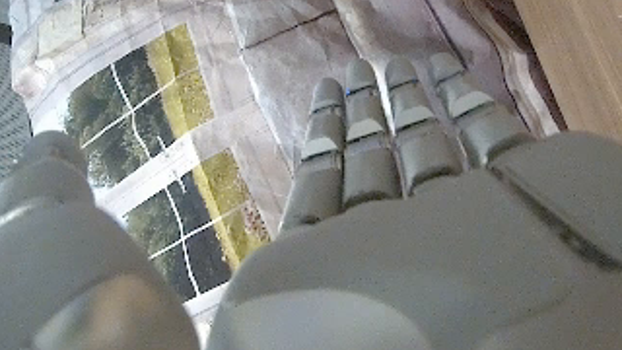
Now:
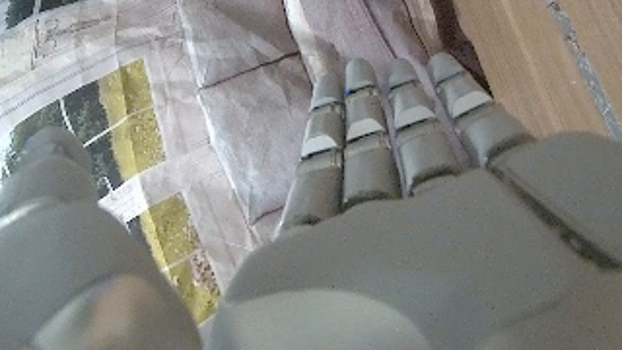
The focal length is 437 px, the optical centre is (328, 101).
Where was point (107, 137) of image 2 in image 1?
[158, 98]
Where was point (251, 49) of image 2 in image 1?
[289, 9]
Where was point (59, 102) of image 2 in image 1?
[110, 67]
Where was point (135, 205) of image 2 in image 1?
[187, 160]
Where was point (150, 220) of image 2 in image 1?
[203, 174]
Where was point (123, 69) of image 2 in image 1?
[168, 33]
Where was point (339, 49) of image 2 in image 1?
[375, 5]
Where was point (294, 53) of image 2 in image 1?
[331, 11]
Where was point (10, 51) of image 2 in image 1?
[60, 22]
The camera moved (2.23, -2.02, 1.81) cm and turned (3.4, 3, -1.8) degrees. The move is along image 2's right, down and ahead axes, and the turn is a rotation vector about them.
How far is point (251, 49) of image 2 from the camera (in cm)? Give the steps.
Same point in image 1: (289, 9)
Lens distortion: small, but non-square pixels can throw off triangulation
Depth: about 61.0 cm
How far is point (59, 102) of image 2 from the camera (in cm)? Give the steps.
Same point in image 1: (110, 67)
Lens distortion: small
Without the rotation = (110, 67) rotated by (-3.4, -3, 1.8) degrees = (82, 85)
Parallax in x = 82 - 59 = 23 px
Pixels from centre = 82 - 328 = -246 px
Depth = (focal length * move right - pixels from centre * move ahead) / parallax = (437 * 2.23 - (-246) * 1.81) / 23 = (974.51 - (-445.26)) / 23 = 1419.77 / 23 = 61.7 cm
